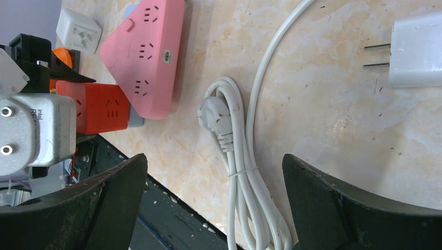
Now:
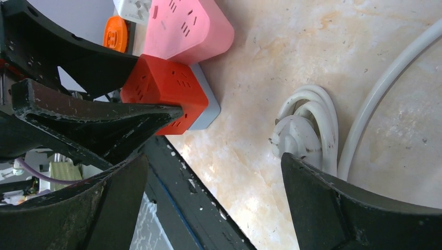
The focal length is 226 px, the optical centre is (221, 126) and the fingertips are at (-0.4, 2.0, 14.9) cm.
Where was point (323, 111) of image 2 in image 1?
[229, 89]
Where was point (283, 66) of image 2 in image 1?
[204, 68]
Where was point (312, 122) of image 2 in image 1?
[223, 98]
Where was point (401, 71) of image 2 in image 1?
[270, 58]
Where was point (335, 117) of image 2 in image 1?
[239, 94]
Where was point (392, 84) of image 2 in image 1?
[267, 67]
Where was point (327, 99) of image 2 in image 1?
[232, 83]
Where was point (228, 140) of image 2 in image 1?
[171, 134]
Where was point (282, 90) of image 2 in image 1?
[204, 85]
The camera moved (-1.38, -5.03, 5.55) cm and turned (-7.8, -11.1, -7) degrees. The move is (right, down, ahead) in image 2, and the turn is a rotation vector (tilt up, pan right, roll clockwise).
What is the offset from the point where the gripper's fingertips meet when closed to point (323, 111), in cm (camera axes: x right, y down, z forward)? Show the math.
Match in image 1: (229, 89)
Lens distortion: small
Without the rotation = (229, 89) rotated by (7.8, 11.1, 7) degrees = (281, 59)
Parallax in y = 59 - 111 = -52 px
Pixels from centre = 59 - 126 = -67 px
Depth = (focal length * move down - pixels from centre * move ahead) / parallax = (226 * (-5.03) - (-67) * 5.55) / (-52) = (-1136.78 - (-371.85)) / (-52) = -764.93 / (-52) = 14.7 cm
Right of the camera = (x - centre x) * depth / focal length = (323 - 221) * 14.7 / 226 = 6.6 cm
Down from the camera = (y - centre y) * depth / focal length = (111 - 126) * 14.7 / 226 = -1.0 cm
From the fingertips = (right, down, depth) - fingertips = (6.6, -1.0, 14.7) - (-0.4, 2.0, 14.9) = (7.0, -3.0, -0.2) cm
Would closing now pinch that exact spot? no
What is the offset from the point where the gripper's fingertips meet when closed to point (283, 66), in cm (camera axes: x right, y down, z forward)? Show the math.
Match in image 1: (204, 68)
Lens distortion: small
Without the rotation = (204, 68) rotated by (7.8, 11.1, 7) degrees = (258, 34)
Parallax in y = 34 - 66 = -32 px
Pixels from centre = 34 - 126 = -92 px
Depth = (focal length * move down - pixels from centre * move ahead) / parallax = (226 * (-5.03) - (-92) * 5.55) / (-32) = (-1136.78 - (-510.6)) / (-32) = -626.18 / (-32) = 19.6 cm
Right of the camera = (x - centre x) * depth / focal length = (283 - 221) * 19.6 / 226 = 5.4 cm
Down from the camera = (y - centre y) * depth / focal length = (66 - 126) * 19.6 / 226 = -5.2 cm
From the fingertips = (right, down, depth) - fingertips = (5.4, -5.2, 19.6) - (-0.4, 2.0, 14.9) = (5.8, -7.2, 4.7) cm
Would closing now pinch that exact spot? no
